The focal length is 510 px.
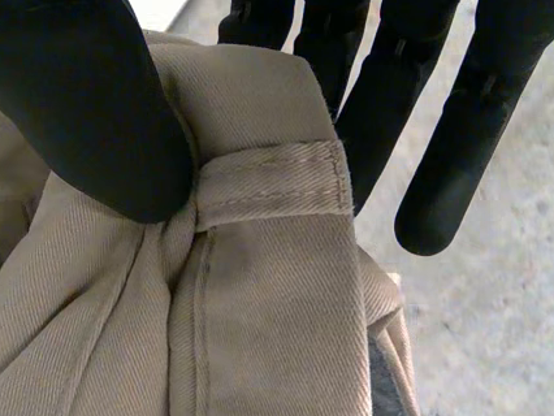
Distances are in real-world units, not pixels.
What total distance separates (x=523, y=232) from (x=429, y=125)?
0.186 m

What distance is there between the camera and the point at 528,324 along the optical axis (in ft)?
2.013

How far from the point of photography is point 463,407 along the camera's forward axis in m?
0.634

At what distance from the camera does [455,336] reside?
0.651m

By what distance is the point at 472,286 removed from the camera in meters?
0.650

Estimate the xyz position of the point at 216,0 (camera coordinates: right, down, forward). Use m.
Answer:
(-0.108, -0.370, 0.932)

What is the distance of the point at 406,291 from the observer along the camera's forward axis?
27.14 inches

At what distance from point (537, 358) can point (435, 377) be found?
0.125 metres

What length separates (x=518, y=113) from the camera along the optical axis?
65.4cm

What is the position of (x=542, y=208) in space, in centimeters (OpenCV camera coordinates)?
(32.2, 0.1, 62.5)

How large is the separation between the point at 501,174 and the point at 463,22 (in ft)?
0.702

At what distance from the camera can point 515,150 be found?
650 millimetres

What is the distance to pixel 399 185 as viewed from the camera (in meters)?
0.715

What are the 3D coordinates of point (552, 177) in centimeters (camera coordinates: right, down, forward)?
(33.2, -3.7, 62.5)

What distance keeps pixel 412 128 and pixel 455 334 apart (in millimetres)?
284

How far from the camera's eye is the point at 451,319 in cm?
65.6
